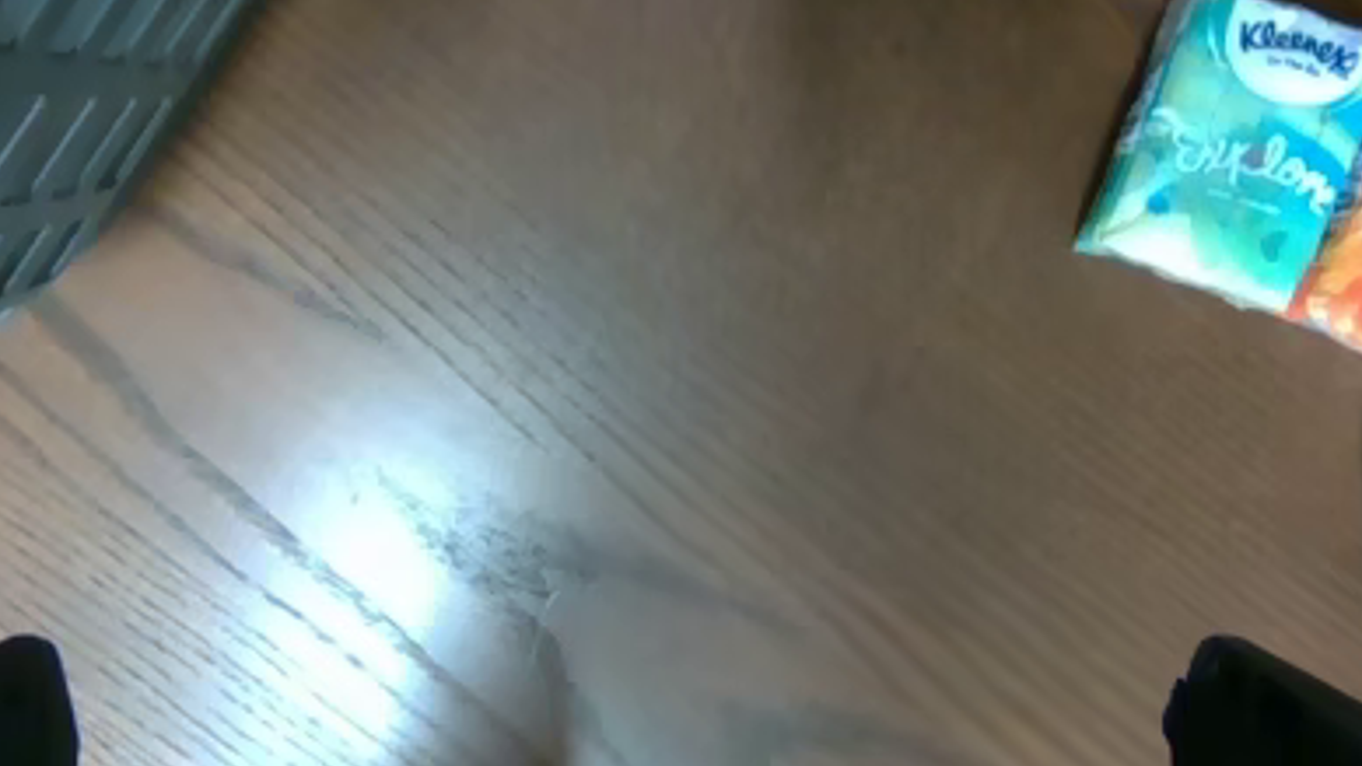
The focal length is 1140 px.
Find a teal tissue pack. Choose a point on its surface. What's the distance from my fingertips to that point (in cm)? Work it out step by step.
Where the fingertips would meet: at (598, 709), depth ≈ 9.5 cm
Teal tissue pack: at (1269, 78), depth ≈ 28.2 cm
Forward = object depth - fingertip depth = 28.2 - 9.5 = 18.7 cm
Right of the fingertips ≈ 16.5 cm
Down from the fingertips ≈ -9.1 cm
Straight-line distance = √(forward² + right² + down²) = √(18.7² + 16.5² + (-9.1)²) = 26.5 cm
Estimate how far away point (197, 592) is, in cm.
34.4
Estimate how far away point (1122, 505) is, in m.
0.324
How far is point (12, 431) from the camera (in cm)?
34.2
